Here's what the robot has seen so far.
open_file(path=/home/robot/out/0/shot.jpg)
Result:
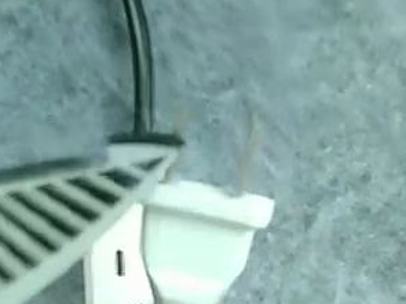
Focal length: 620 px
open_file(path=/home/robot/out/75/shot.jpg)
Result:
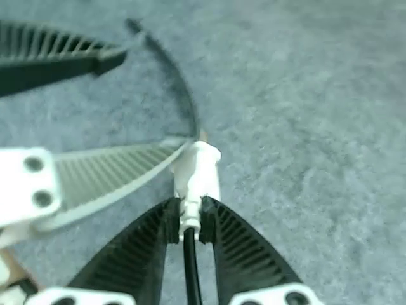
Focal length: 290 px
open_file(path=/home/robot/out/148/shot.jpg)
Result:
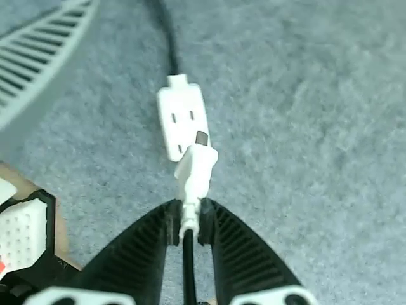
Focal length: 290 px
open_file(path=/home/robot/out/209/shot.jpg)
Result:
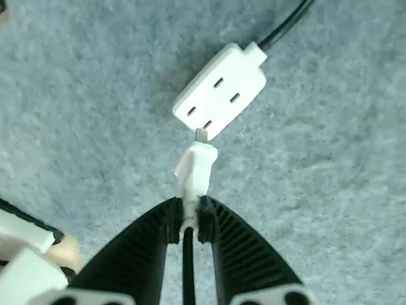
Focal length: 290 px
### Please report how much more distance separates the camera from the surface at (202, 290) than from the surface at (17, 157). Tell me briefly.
5.5 cm behind.

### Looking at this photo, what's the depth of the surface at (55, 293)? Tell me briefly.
Around 7.2 cm.

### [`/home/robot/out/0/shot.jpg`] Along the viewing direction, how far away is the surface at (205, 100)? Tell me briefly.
Somewhere near 17.3 cm.

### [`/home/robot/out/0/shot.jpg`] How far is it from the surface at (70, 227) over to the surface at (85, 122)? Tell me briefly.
8.3 cm or so.

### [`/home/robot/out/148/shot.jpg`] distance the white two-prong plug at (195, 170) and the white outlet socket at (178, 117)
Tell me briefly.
I'd say 7.1 cm.

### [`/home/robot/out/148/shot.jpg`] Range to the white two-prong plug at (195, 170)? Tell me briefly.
Estimated at 12.5 cm.

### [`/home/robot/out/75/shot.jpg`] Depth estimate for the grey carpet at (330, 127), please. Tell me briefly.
Somewhere near 21.6 cm.

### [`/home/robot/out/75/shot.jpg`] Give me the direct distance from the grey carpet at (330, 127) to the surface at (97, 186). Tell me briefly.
Looks like 17.9 cm.

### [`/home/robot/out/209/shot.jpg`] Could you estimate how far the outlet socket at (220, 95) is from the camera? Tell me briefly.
Approximately 15.3 cm.

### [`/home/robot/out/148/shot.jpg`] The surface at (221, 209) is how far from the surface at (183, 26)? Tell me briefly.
Roughly 12.5 cm in a straight line.

